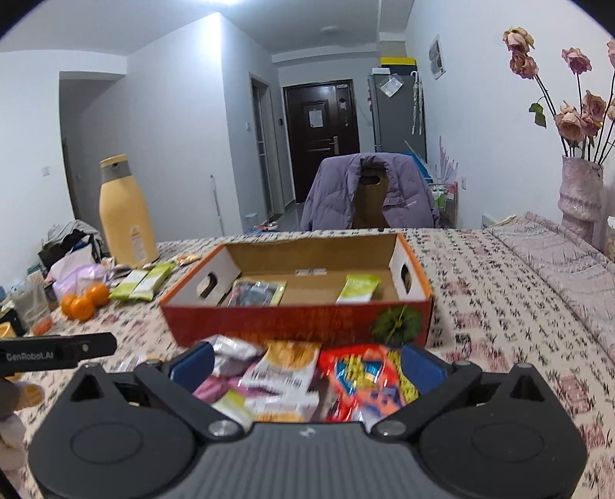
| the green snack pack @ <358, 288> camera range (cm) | 41 |
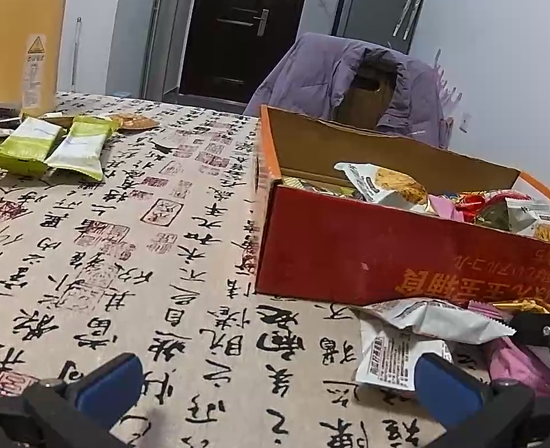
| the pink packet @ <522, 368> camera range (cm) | 19 |
